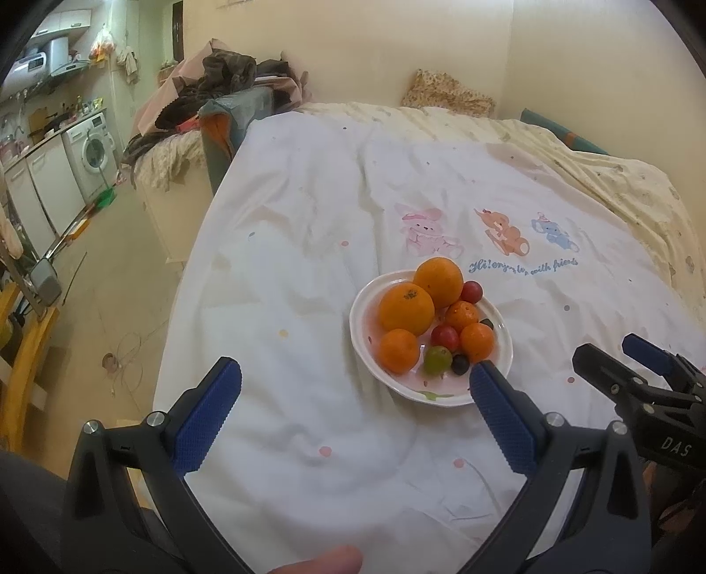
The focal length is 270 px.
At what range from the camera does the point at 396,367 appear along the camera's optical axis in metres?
0.257

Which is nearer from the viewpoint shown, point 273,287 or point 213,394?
point 213,394

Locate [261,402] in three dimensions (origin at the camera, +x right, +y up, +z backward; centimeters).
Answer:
(-8.3, -10.7, -21.8)

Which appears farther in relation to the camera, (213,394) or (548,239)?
(548,239)

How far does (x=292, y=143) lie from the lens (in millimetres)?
580

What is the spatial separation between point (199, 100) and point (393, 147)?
0.587 metres

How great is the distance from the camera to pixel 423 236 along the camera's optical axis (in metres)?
0.443

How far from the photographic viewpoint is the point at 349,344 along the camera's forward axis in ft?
0.925

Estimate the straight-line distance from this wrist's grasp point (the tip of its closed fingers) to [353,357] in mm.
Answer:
148

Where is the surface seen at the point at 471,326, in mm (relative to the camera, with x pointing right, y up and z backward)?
(132, -49, -287)

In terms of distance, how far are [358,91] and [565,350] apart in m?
1.618

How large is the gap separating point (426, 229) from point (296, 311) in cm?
27.7

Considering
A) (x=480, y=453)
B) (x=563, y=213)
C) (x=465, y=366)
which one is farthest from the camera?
(x=563, y=213)

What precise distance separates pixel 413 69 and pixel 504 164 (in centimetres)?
104.6

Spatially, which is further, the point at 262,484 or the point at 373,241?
the point at 373,241

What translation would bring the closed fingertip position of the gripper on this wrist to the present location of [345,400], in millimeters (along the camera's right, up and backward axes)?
(-8, -75, -110)

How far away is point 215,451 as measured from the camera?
0.178 metres

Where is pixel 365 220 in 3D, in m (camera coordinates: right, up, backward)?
(0.018, 0.105, -0.443)

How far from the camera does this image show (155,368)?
2.335 ft

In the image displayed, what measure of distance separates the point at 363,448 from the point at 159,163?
80.7cm

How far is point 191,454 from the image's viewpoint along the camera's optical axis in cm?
5.7

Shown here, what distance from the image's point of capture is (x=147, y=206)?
68.4 cm

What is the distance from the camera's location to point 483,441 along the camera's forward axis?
0.215 metres

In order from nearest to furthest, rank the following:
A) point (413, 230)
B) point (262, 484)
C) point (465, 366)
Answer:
point (262, 484) → point (465, 366) → point (413, 230)

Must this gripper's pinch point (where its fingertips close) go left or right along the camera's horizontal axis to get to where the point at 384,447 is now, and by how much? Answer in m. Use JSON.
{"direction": "right", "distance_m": 0.028}

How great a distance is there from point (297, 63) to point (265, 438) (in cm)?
150.5

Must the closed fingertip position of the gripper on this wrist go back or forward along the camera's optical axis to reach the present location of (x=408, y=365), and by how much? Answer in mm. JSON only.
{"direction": "forward", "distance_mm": 127}
